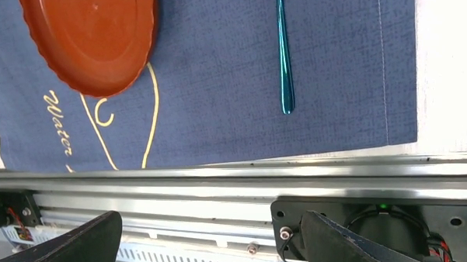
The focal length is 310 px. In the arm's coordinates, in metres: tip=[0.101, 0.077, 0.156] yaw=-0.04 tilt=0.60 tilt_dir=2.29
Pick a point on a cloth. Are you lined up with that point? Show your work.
Cloth: at (203, 105)
Spot straight below the gripper: (283, 131)
Gap right in the picture ≈ -0.079 m
Gap up in the picture ≈ 0.014 m
Picture right, in the arm's axes = (cos(yaw), sin(yaw)) = (cos(-0.04), sin(-0.04)) = (0.999, -0.040)
Picture up, in the arm's axes = (-sin(yaw), cos(yaw)) = (0.040, 0.999)
Move = gap right × picture right + gap up × picture up = -0.079 × (0.999, -0.040) + 0.014 × (0.040, 0.999) = (-0.078, 0.017) m
Target = tip + move = (0.101, 0.077) + (-0.078, 0.017) = (0.023, 0.094) m
Length of the move = √((-0.078)² + 0.017²) = 0.080 m
Lined up (within 0.02 m)? 0.080 ≥ 0.02, so no
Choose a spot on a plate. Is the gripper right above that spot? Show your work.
Plate: at (92, 30)
Spot straight below the gripper: (283, 131)
Gap right in the picture ≈ -0.202 m
Gap up in the picture ≈ 0.078 m
Picture right, in the arm's axes = (cos(yaw), sin(yaw)) = (cos(-0.04), sin(-0.04)) = (0.999, -0.040)
Picture up, in the arm's axes = (-sin(yaw), cos(yaw)) = (0.040, 0.999)
Move = gap right × picture right + gap up × picture up = -0.202 × (0.999, -0.040) + 0.078 × (0.040, 0.999) = (-0.199, 0.086) m
Target = tip + move = (0.101, 0.077) + (-0.199, 0.086) = (-0.098, 0.163) m
Length of the move = √((-0.199)² + 0.086²) = 0.217 m
Lined up (within 0.02 m)? 0.217 ≥ 0.02, so no
